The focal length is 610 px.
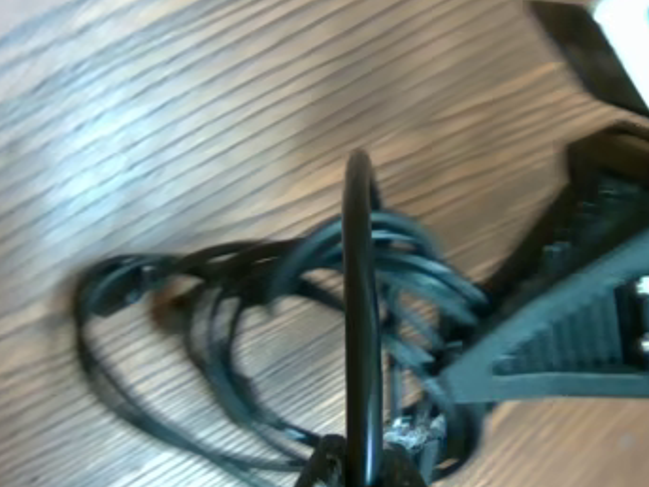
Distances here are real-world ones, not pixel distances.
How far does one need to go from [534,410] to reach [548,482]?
5.1 cm

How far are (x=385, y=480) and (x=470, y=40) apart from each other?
0.303 metres

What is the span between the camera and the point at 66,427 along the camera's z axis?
0.841 ft

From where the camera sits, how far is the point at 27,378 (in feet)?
0.818

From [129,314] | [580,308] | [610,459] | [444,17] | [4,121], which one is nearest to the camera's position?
[580,308]

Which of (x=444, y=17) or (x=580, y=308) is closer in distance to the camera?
(x=580, y=308)

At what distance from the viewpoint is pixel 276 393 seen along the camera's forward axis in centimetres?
29.4

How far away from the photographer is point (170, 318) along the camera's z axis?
27.2 cm

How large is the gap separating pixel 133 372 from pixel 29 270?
59mm

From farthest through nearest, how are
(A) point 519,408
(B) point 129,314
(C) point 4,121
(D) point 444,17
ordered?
(A) point 519,408, (D) point 444,17, (B) point 129,314, (C) point 4,121

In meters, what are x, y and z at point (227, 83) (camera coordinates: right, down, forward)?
(-0.043, -0.071, 0.279)

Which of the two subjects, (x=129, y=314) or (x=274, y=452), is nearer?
(x=129, y=314)

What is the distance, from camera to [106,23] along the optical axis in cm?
25.7

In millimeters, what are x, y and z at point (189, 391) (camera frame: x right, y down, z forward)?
(-59, 66, 277)

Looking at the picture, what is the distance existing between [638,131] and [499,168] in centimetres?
14.1

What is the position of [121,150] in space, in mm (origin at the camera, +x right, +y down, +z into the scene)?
(-83, -38, 261)

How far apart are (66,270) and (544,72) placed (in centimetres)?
28.0

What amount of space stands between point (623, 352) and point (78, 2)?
0.785 feet

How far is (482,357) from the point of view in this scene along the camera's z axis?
174mm

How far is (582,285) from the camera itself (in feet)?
0.543

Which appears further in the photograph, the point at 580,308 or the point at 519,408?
the point at 519,408

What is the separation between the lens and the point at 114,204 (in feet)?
0.855

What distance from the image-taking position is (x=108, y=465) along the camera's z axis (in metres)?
0.264
